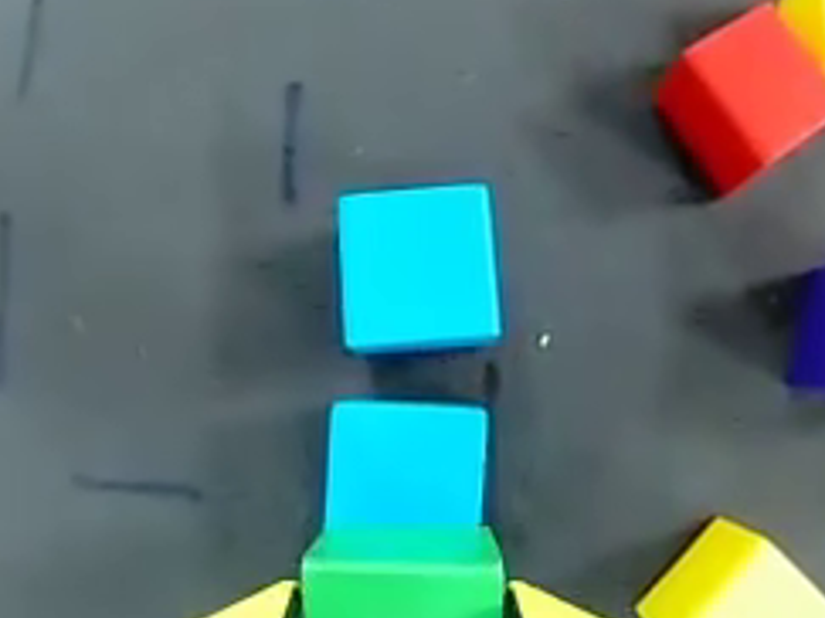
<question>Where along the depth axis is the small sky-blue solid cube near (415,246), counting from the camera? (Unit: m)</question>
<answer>0.14 metres</answer>
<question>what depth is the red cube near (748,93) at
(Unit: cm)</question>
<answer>13 centimetres</answer>
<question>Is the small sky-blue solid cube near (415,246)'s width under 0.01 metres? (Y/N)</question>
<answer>N</answer>
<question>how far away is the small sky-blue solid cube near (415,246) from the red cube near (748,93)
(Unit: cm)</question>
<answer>8 centimetres</answer>
